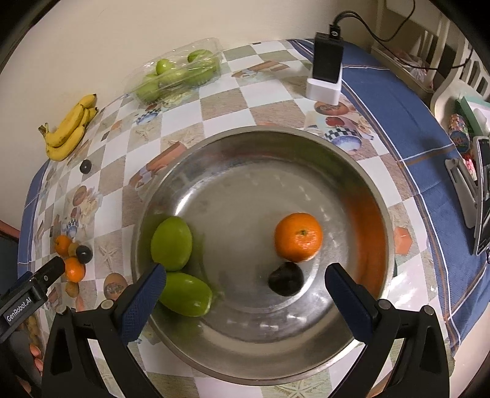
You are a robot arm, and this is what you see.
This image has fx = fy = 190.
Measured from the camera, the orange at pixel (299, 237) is 5.2 in away.
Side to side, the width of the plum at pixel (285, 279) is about 1.1 in.
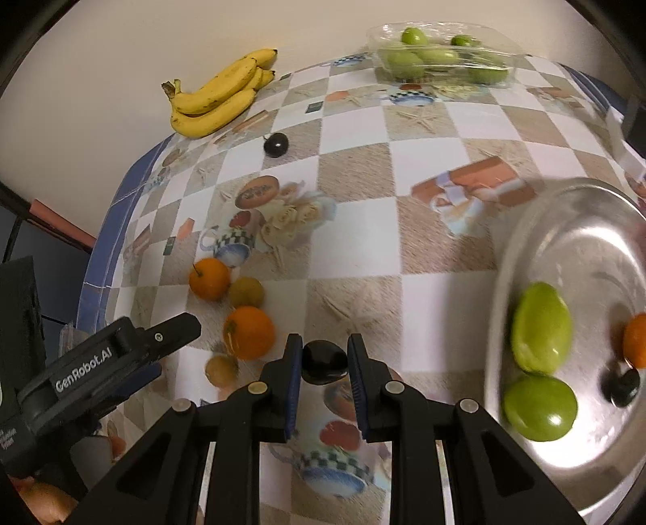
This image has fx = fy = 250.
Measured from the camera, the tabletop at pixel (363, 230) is 6.8 in away.
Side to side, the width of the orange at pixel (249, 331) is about 1.4 in.
